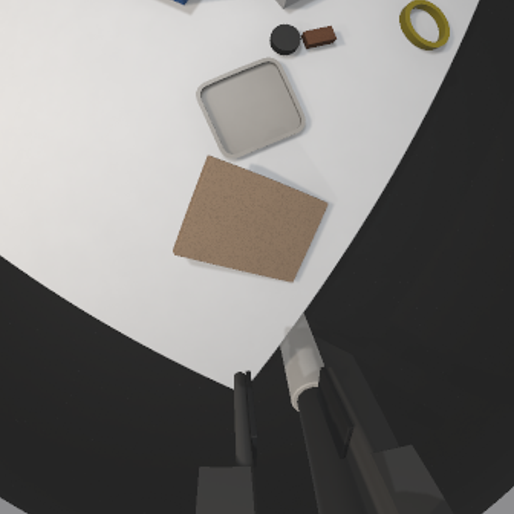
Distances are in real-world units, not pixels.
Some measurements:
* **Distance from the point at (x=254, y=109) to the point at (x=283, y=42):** 0.120 metres
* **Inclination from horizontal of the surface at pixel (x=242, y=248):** 22 deg
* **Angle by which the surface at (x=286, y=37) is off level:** 0 deg
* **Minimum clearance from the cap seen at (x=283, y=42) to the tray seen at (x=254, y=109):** 0.015 metres
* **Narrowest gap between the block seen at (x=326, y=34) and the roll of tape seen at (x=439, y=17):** 0.142 metres
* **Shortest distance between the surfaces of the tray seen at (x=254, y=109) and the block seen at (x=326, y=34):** 0.055 metres
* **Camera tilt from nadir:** 17 deg
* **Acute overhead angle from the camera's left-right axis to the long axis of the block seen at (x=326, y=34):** 18 deg
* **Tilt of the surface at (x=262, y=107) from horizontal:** 0 deg
